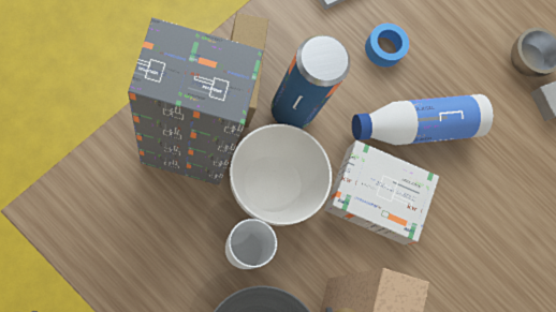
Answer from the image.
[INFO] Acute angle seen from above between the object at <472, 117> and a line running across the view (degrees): 9
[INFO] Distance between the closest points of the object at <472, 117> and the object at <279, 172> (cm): 6
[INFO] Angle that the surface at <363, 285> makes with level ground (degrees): 90
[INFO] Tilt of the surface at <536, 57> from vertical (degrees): 89
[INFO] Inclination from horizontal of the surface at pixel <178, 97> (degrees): 0
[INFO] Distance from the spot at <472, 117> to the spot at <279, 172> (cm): 23
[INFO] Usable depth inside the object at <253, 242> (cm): 6
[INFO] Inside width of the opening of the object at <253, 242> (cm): 5
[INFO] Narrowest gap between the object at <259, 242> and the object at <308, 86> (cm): 13
